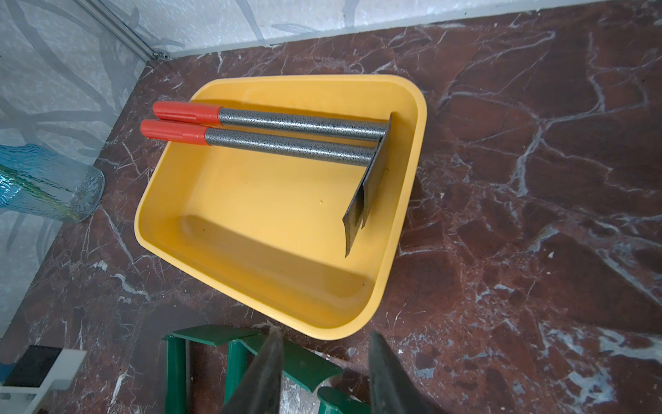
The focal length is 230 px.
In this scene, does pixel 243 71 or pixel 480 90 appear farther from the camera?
pixel 243 71

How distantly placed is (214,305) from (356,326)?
22.9 cm

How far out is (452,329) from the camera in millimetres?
220

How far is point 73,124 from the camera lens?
55.9cm

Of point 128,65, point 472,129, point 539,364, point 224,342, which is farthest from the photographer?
point 128,65

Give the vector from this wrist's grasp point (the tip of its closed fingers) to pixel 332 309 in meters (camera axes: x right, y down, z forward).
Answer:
(0.009, 0.049, 0.150)

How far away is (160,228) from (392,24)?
460mm

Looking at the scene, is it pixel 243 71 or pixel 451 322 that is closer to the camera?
pixel 451 322

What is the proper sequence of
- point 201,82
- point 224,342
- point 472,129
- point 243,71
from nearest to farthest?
1. point 224,342
2. point 472,129
3. point 243,71
4. point 201,82

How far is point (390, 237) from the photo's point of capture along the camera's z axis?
0.634 ft

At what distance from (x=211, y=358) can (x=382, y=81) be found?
372 millimetres

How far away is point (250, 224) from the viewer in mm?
335

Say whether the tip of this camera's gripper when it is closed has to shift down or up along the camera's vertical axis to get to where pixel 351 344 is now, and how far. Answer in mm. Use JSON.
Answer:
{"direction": "down", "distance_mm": 84}

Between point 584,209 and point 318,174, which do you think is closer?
point 584,209

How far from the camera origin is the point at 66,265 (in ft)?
1.575

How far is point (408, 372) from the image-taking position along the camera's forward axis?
223mm

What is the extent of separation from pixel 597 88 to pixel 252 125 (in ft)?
1.245

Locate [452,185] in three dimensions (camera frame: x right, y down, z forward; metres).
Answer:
(0.144, -0.024, 0.258)

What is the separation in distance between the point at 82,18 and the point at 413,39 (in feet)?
2.439

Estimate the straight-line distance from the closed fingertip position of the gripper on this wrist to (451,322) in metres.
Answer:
0.183

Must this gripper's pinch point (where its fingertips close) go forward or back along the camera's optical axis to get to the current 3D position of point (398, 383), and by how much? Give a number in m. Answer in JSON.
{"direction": "back", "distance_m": 0.028}

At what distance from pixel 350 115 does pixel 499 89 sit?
0.174m

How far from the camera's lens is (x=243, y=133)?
0.302m

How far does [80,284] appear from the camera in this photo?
44.5cm

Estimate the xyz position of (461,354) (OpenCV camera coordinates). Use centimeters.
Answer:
(12.7, 12.4, 21.3)

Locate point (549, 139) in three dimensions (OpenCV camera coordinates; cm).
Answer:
(23.1, -6.6, 23.8)

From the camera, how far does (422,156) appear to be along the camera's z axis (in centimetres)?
27.9
